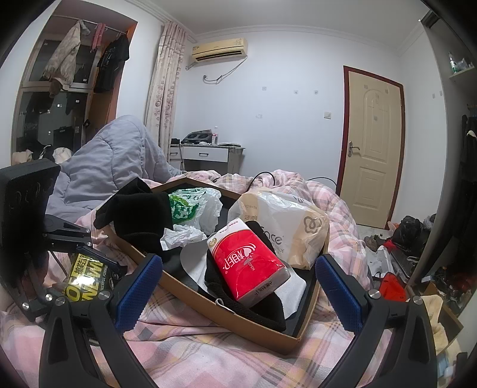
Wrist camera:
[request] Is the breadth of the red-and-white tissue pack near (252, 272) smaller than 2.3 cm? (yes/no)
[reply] no
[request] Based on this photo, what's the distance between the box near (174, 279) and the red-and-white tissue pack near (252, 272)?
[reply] about 6.9 cm
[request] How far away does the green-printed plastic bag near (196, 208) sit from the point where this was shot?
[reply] about 25.2 cm
